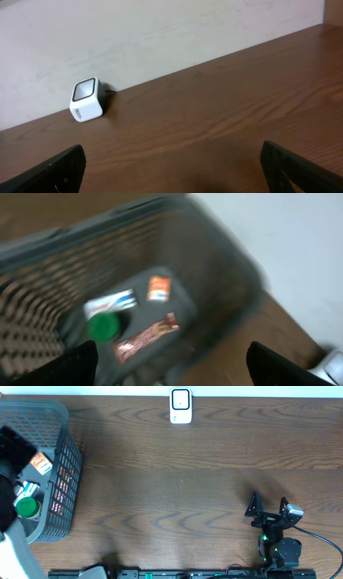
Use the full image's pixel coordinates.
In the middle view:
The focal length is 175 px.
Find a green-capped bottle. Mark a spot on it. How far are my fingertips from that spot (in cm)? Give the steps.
Where the fingertips would meet: pixel (171, 351), depth ≈ 9.5 cm
Green-capped bottle: pixel (103, 326), depth ≈ 39.2 cm
Forward = object depth - fingertip depth = 39.2 - 9.5 = 29.7 cm
Right of the fingertips ≈ -15.6 cm
Down from the fingertips ≈ 5.0 cm
Total distance = √(forward² + right² + down²) = √(29.7² + (-15.6)² + 5.0²) = 33.9 cm
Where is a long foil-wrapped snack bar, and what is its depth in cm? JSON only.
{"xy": [146, 336], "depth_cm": 47.7}
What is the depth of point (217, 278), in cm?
40.7
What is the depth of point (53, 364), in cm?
6.8
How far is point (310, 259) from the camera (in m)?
0.49
